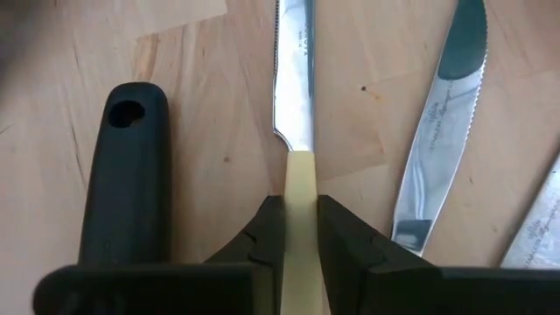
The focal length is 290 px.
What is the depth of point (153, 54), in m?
0.12
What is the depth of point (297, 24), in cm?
11.1
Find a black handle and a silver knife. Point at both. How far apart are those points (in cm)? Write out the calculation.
Black handle: pixel (127, 218), depth ~ 9.0 cm
Silver knife: pixel (444, 126), depth ~ 10.7 cm
Offset across the image ~ 11.5 cm
Depth offset = 10.7 - 9.0 = 1.7 cm
Distance = sqrt(offset across the image**2 + depth offset**2) = sqrt(11.5**2 + 1.7**2) = 11.6 cm
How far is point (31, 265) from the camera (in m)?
0.11
